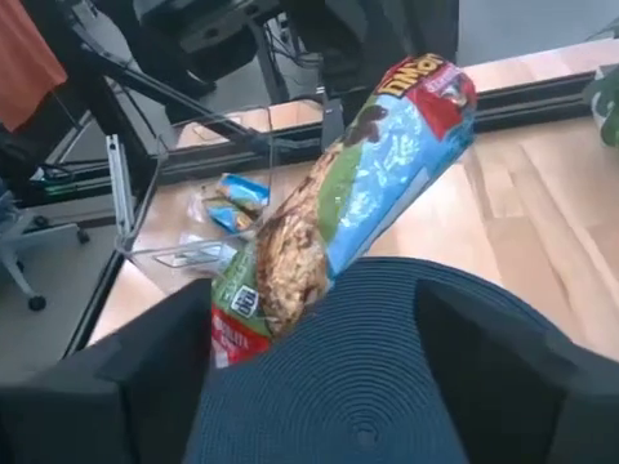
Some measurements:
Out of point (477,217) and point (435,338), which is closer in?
Of the two, point (477,217) and point (435,338), the one nearest the camera is point (435,338).
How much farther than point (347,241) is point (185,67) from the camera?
Depth-wise, point (185,67) exceeds point (347,241) by 7.5 centimeters.
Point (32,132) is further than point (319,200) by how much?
The distance from the camera to point (32,132) exceeds that to point (319,200) by 260.4 centimeters.
